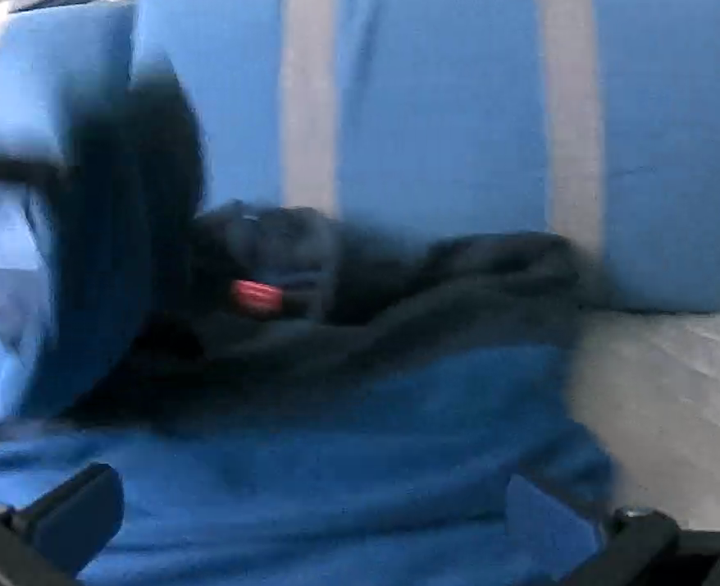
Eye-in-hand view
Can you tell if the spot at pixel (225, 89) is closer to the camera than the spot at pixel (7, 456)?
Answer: Nope.
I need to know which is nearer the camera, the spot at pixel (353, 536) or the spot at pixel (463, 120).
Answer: The spot at pixel (353, 536).
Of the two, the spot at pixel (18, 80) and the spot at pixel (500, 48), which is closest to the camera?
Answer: The spot at pixel (500, 48).
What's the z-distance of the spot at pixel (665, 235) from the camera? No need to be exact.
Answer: 0.45 m.
